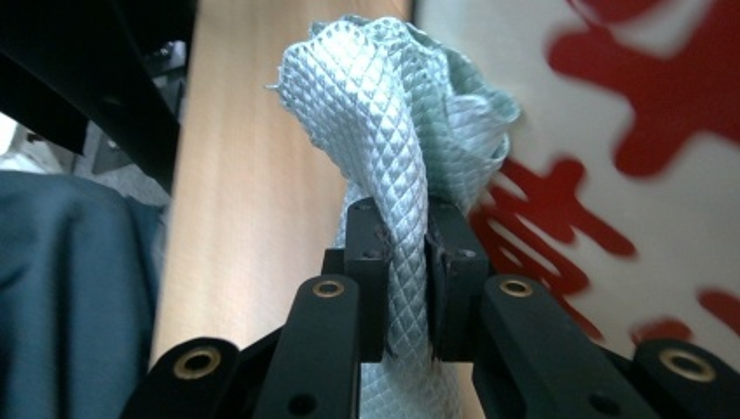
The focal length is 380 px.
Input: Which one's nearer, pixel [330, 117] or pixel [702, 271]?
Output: Pixel [702, 271]
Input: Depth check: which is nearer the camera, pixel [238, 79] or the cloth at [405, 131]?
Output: The cloth at [405, 131]
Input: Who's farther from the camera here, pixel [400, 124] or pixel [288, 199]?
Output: Pixel [288, 199]
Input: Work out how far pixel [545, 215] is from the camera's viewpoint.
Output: 8.7 cm
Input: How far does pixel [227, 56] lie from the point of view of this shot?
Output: 24.6 cm
